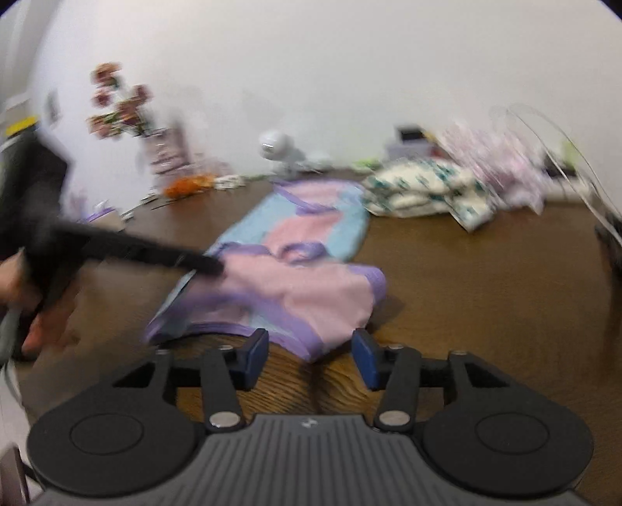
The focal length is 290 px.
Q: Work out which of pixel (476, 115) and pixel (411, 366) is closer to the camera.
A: pixel (411, 366)
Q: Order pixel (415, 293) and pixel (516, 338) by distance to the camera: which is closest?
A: pixel (516, 338)
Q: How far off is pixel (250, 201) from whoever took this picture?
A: 60.6 centimetres
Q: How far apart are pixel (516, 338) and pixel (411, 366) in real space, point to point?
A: 15.3 centimetres
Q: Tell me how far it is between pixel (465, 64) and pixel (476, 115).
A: 12.0 centimetres
